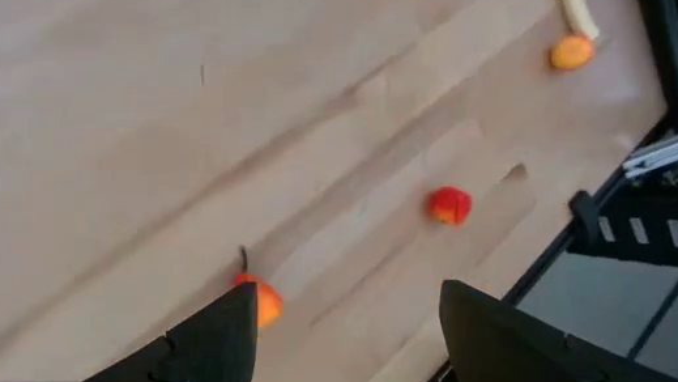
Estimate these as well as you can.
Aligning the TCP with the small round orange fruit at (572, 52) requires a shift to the right.
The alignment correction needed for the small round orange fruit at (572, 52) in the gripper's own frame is 225 mm to the right and 69 mm up.
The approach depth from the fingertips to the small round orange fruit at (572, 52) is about 306 mm.
